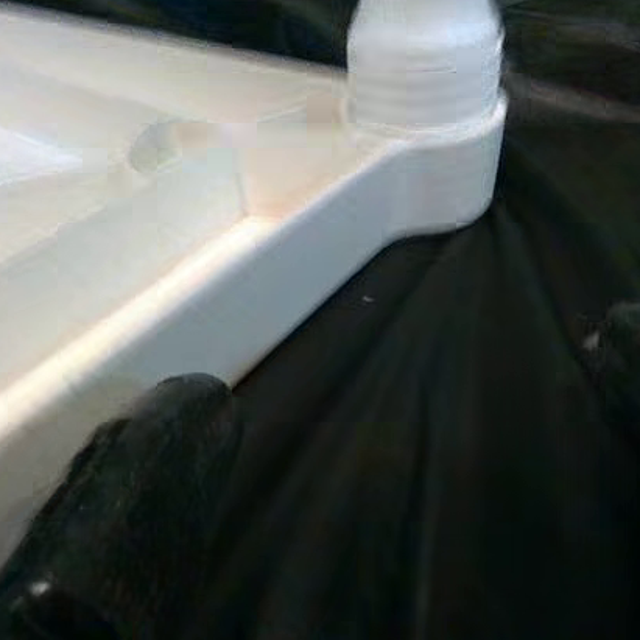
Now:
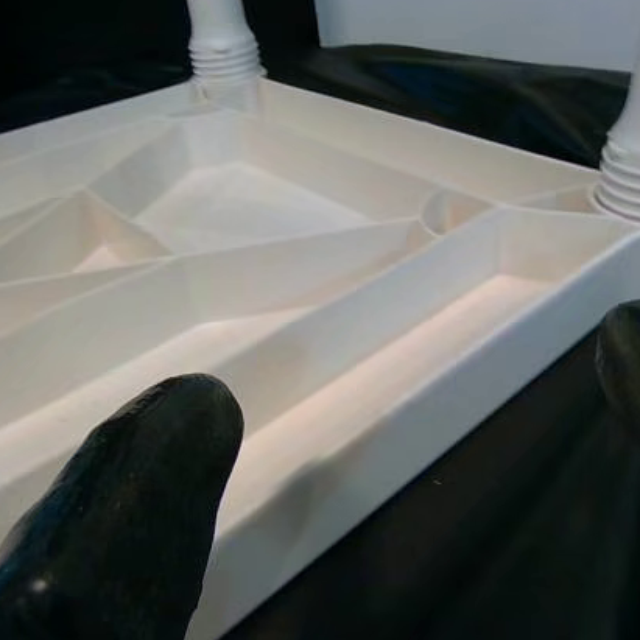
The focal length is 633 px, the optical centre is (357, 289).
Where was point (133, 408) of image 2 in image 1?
on the gripper
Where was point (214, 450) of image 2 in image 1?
on the gripper
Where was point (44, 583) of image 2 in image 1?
on the gripper
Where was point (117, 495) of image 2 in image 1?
on the gripper
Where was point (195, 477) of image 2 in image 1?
on the gripper
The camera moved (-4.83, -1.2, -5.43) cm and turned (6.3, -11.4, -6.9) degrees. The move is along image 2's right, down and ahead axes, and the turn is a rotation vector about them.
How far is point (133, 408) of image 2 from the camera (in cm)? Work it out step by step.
In image 1: it moves with the camera, so can't triangulate
Depth by eye ≈ 8.5 cm
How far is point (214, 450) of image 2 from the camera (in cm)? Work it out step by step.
In image 1: it moves with the camera, so can't triangulate
Depth by eye ≈ 8.8 cm
